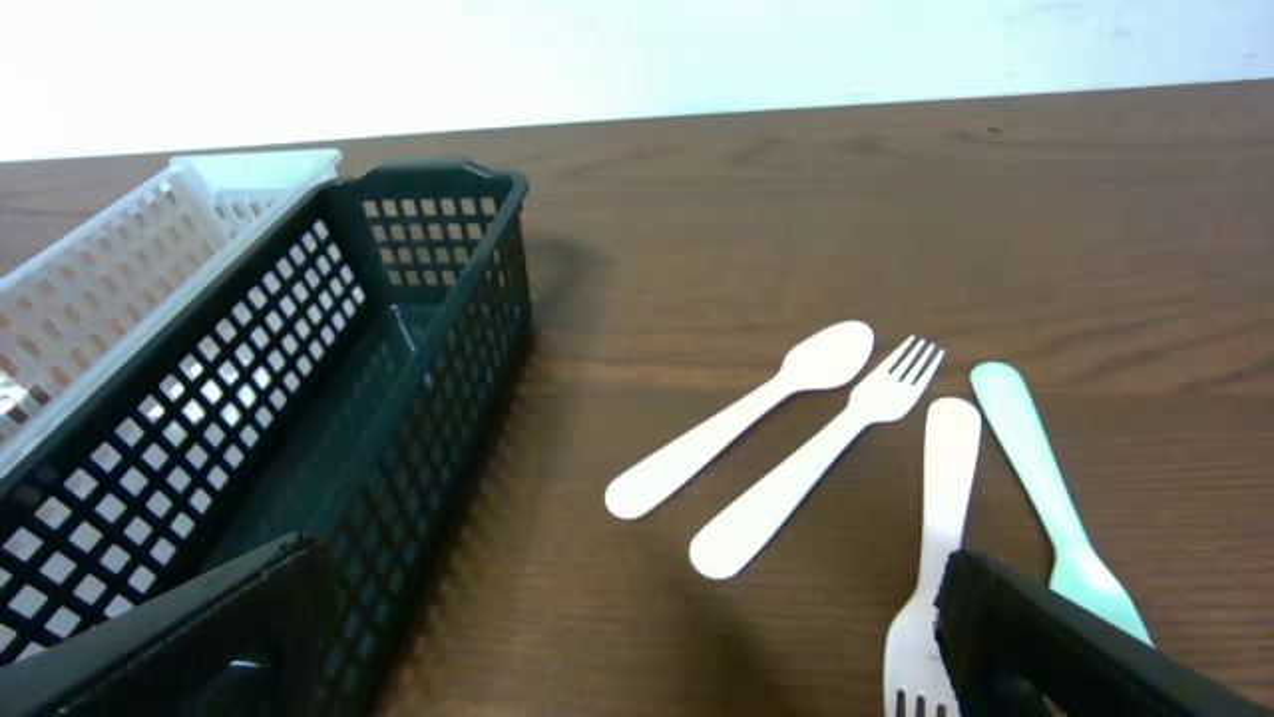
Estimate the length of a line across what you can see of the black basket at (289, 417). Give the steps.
Actual span ≈ 13.5 cm
Opposite edges: (127, 363), (451, 502)
Span in pixels = sqrt((451 - 127)^2 + (502 - 363)^2) = 353 px
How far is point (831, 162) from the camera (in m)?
0.484
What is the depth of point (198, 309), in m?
0.275
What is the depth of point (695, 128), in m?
0.557
